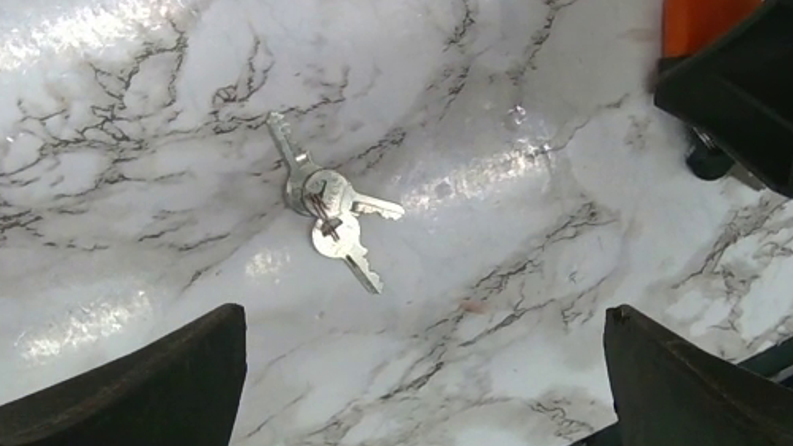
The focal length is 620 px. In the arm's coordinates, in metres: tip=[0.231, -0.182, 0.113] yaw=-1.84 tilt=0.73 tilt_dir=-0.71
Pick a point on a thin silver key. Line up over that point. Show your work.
Thin silver key: at (327, 186)
Going straight down, the gripper lands at: (345, 235)
Gap right in the image ≈ -0.006 m
Gap up in the image ≈ 0.019 m
Image right, in the arm's axes = (cos(yaw), sin(yaw)) = (cos(-1.84), sin(-1.84)) = (-0.266, -0.964)
Image up, in the arm's axes = (-sin(yaw), cos(yaw)) = (0.964, -0.266)
Move = gap right × image right + gap up × image up = -0.006 × (-0.266, -0.964) + 0.019 × (0.964, -0.266) = (0.020, 0.001) m
Goal = tip + move = (0.231, -0.182) + (0.020, 0.001) = (0.251, -0.181) m
Length of the move = √(0.020² + 0.001²) = 0.02002 m
Lined up before the move (within 0.02 m)? 0.02002 ≥ 0.02, so no
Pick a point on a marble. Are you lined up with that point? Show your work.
Marble: at (446, 13)
Going straight down, the gripper lands at: (345, 235)
Gap right in the image ≈ 0.040 m
Gap up in the image ≈ 0.083 m
Image right, in the arm's axes = (cos(yaw), sin(yaw)) = (cos(-1.84), sin(-1.84)) = (-0.266, -0.964)
Image up, in the arm's axes = (-sin(yaw), cos(yaw)) = (0.964, -0.266)
Move = gap right × image right + gap up × image up = 0.040 × (-0.266, -0.964) + 0.083 × (0.964, -0.266) = (0.069, -0.061) m
Goal = tip + move = (0.231, -0.182) + (0.069, -0.061) = (0.300, -0.243) m
Length of the move = √(0.069² + (-0.061)²) = 0.092 m
Lined up (within 0.02 m)? 0.092 ≥ 0.02, so no
